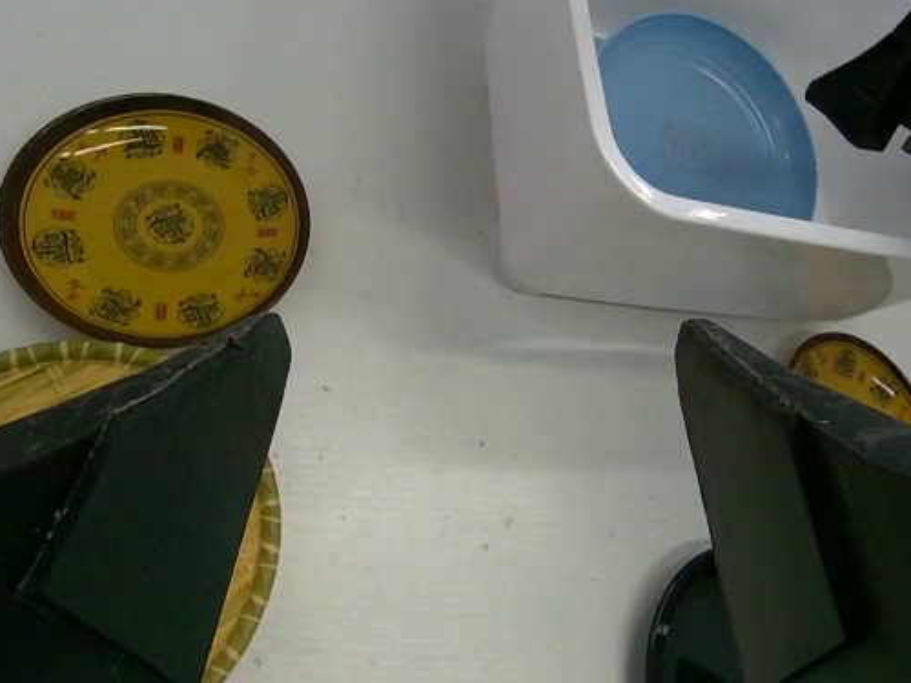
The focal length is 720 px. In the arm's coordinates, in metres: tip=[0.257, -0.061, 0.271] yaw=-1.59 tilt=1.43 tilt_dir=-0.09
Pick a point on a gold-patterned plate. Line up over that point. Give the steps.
Gold-patterned plate: at (155, 219)
Going straight down, the gripper lands at: (279, 514)
Offset right in the picture ≈ -0.086 m
Offset up in the picture ≈ 0.149 m
Picture right, in the arm's axes = (cos(yaw), sin(yaw)) = (cos(-1.59), sin(-1.59)) = (-0.019, -1.000)
Picture up, in the arm's axes = (-sin(yaw), cos(yaw)) = (1.000, -0.019)
Move = offset right * picture right + offset up * picture up = -0.086 * (-0.019, -1.000) + 0.149 * (1.000, -0.019) = (0.151, 0.083) m
Goal = tip + move = (0.257, -0.061) + (0.151, 0.083) = (0.408, 0.022) m
Length of the move = sqrt(0.151^2 + 0.083^2) = 0.172 m
Lined up to begin with (within 0.02 m)? 0.172 >= 0.02, so no
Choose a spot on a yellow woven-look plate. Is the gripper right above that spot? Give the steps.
Yellow woven-look plate: at (4, 387)
Going straight down, the gripper lands at: (279, 514)
Offset right in the picture ≈ -0.126 m
Offset up in the picture ≈ 0.047 m
Picture right, in the arm's axes = (cos(yaw), sin(yaw)) = (cos(-1.59), sin(-1.59)) = (-0.019, -1.000)
Picture up, in the arm's axes = (-sin(yaw), cos(yaw)) = (1.000, -0.019)
Move = offset right * picture right + offset up * picture up = -0.126 * (-0.019, -1.000) + 0.047 * (1.000, -0.019) = (0.049, 0.125) m
Goal = tip + move = (0.257, -0.061) + (0.049, 0.125) = (0.306, 0.064) m
Length of the move = sqrt(0.049^2 + 0.125^2) = 0.134 m
Lined up (within 0.02 m)? 0.134 >= 0.02, so no
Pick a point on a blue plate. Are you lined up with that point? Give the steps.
Blue plate: at (706, 119)
Going straight down, the gripper lands at: (279, 514)
Offset right in the picture ≈ 0.264 m
Offset up in the picture ≈ 0.301 m
Picture right, in the arm's axes = (cos(yaw), sin(yaw)) = (cos(-1.59), sin(-1.59)) = (-0.019, -1.000)
Picture up, in the arm's axes = (-sin(yaw), cos(yaw)) = (1.000, -0.019)
Move = offset right * picture right + offset up * picture up = 0.264 * (-0.019, -1.000) + 0.301 * (1.000, -0.019) = (0.296, -0.270) m
Goal = tip + move = (0.257, -0.061) + (0.296, -0.270) = (0.553, -0.331) m
Length of the move = sqrt(0.296^2 + (-0.270)^2) = 0.401 m
Lined up (within 0.02 m)? 0.401 >= 0.02, so no
